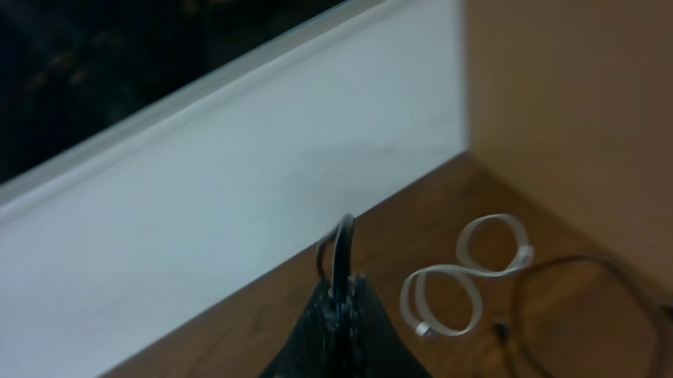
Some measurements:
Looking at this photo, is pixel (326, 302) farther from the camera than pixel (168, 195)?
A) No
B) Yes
A
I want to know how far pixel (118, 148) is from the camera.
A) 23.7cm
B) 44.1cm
B
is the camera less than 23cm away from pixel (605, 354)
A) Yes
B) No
B
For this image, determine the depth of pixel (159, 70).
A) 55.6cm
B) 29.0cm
A
